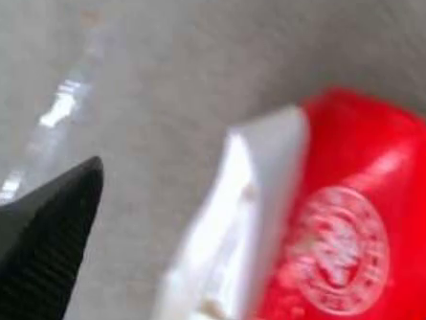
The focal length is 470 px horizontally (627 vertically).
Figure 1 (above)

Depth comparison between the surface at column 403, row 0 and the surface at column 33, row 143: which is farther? The surface at column 33, row 143 sits farther back.
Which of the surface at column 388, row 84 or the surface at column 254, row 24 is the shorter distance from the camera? The surface at column 388, row 84 is the nearer one.
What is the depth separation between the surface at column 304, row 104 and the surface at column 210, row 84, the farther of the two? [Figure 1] The surface at column 210, row 84 sits 3.7 cm further back.
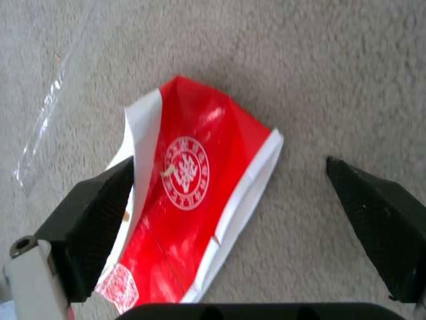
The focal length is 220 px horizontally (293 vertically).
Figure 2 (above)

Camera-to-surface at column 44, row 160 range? 20.3 cm.
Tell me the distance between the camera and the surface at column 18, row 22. I'd estimate 20.4 cm.
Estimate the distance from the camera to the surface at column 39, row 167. It's about 20.6 cm away.
